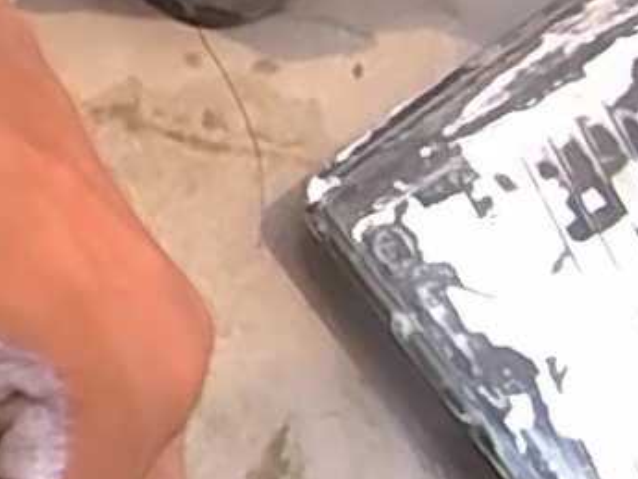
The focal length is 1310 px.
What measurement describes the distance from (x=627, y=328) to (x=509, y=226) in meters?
0.053

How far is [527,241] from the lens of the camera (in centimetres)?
45.4

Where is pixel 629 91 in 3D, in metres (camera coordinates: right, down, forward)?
(0.112, -0.054, 0.477)

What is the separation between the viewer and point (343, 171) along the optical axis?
0.437 meters

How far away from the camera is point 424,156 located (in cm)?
46.3

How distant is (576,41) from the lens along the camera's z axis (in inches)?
18.48

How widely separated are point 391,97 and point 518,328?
112mm

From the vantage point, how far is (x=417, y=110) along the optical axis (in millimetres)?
437

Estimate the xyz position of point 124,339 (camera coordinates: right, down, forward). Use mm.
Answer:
(-28, 14, 185)

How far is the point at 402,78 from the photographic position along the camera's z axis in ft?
1.653

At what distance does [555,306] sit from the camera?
0.444 meters

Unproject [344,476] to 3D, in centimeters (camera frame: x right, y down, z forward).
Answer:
(0.9, 8.0, 44.5)

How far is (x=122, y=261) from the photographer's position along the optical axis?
19.0 centimetres

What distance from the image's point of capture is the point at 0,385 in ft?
0.607
